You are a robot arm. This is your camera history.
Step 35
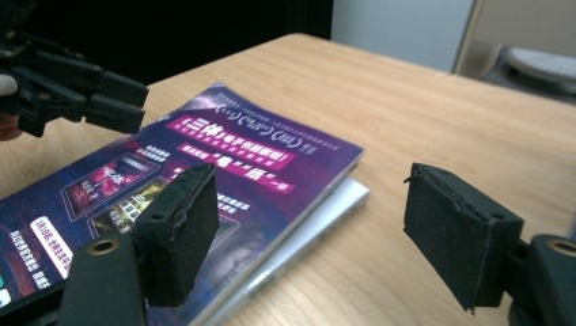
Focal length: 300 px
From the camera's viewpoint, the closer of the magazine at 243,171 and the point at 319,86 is the magazine at 243,171.
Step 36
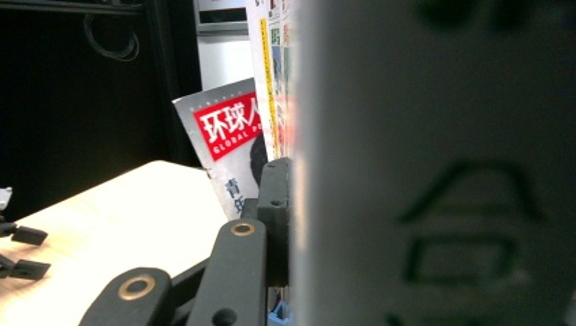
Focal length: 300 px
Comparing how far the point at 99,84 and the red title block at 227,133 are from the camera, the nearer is the red title block at 227,133.
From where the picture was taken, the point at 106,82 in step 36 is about 147 cm away.
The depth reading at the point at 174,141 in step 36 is 173 cm.
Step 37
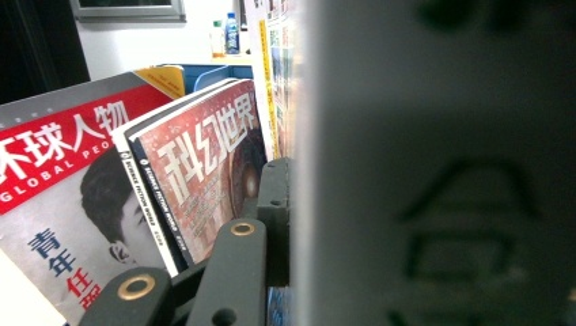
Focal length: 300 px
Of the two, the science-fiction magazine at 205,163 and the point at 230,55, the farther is the point at 230,55.
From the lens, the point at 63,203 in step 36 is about 60 cm away.
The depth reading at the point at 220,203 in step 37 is 25 cm.
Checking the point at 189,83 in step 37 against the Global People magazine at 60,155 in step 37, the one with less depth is the Global People magazine at 60,155 in step 37.
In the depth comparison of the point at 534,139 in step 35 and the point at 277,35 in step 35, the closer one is the point at 534,139 in step 35.
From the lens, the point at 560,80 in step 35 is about 131 cm away.
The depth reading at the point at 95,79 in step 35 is 25 cm.
